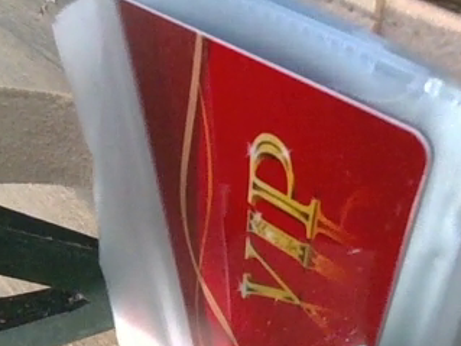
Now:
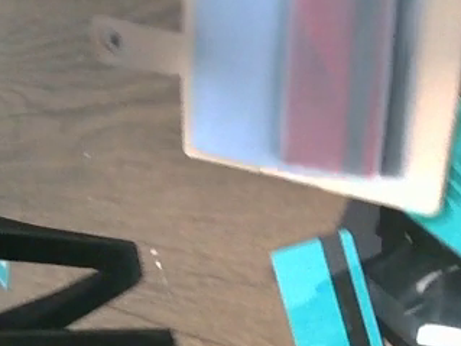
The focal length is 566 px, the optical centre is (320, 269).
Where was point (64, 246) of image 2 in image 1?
moved
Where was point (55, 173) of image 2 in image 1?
out of view
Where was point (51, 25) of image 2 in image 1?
out of view
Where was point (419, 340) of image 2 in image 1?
out of view
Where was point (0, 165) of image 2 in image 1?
out of view
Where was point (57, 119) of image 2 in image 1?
out of view
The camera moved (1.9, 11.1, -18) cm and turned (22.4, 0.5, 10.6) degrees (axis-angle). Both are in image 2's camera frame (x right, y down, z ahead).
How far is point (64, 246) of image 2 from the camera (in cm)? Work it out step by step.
In image 1: it moved, so can't triangulate
Depth ≈ 18.1 cm
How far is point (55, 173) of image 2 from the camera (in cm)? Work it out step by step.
In image 1: out of view, so can't triangulate
Depth ≈ 41.8 cm
